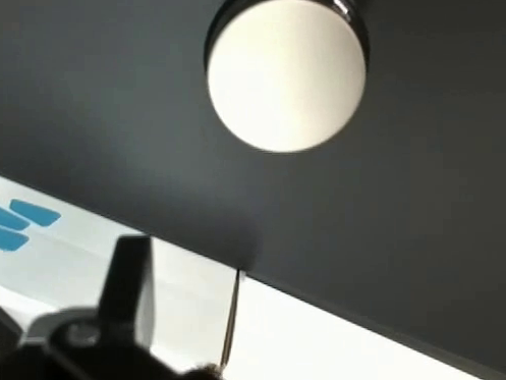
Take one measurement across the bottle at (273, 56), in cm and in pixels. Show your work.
Actual size ≈ 5.6 cm
Opposite edges: (204, 56), (369, 56)
Apparent size = 369 - 204 = 165 px
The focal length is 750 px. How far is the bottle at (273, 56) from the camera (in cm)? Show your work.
Depth = focal length · actual size / apparent size = 750 · 5.6 / 165 = 25.5 cm
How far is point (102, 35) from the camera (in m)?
0.375
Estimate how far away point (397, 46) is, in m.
0.366
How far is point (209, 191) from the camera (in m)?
0.405
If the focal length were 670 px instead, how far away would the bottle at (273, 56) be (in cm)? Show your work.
Depth = focal length · actual size / apparent size = 670 · 5.6 / 165 = 22.7 cm
